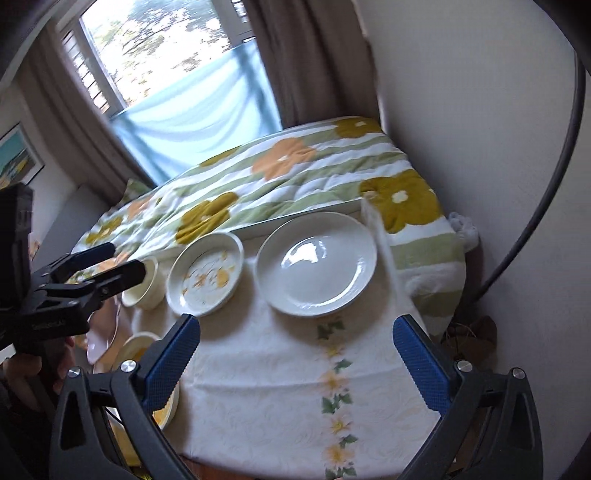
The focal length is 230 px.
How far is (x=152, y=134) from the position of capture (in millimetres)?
1222

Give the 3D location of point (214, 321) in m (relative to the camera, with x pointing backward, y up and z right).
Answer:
(-0.326, -0.126, -0.127)

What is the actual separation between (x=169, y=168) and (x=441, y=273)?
1.706 meters

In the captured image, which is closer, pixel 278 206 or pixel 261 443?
pixel 261 443

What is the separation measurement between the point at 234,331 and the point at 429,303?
0.419 meters

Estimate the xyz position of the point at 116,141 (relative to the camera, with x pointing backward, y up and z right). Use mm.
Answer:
(-1117, 714, -1254)

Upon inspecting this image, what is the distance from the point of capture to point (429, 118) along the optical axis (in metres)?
0.615

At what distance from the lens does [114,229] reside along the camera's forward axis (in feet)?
3.339

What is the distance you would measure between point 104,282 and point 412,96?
973 mm

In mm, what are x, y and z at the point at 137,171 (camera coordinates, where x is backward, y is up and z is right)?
(-1348, 524, -1171)

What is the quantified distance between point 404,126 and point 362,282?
2.926ft

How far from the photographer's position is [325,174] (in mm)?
777

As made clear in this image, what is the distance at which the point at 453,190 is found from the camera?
0.616m

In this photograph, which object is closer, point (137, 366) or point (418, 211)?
point (137, 366)

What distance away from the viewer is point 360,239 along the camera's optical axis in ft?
1.092

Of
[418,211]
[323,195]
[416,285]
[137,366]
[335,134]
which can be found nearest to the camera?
[137,366]

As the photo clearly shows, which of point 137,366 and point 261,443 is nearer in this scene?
point 137,366

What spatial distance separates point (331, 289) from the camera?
0.302 metres

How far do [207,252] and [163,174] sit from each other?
1.429m

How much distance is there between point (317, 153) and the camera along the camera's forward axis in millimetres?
868

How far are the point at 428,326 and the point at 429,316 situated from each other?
1.59 inches

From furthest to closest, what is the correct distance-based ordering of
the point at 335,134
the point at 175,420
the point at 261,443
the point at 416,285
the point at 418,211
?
the point at 335,134 > the point at 418,211 > the point at 416,285 > the point at 175,420 > the point at 261,443

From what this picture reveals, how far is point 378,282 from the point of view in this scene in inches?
11.23
